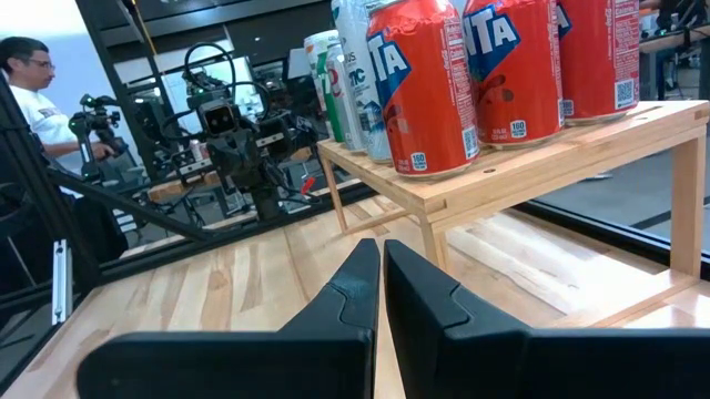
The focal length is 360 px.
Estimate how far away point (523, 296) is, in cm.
33.9
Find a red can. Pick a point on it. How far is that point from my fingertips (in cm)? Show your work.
Where the fingertips would meet: at (387, 257), depth ≈ 10.9 cm
Red can: at (415, 34), depth ≈ 23.6 cm
Ahead = object depth - fingertip depth = 23.6 - 10.9 = 12.7 cm
Right of the fingertips ≈ 3.1 cm
Down from the fingertips ≈ -12.5 cm
Straight-line distance = √(ahead² + right² + down²) = √(12.7² + 3.1² + (-12.5)²) = 18.1 cm
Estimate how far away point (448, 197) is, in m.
0.236
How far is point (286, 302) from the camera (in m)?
0.420
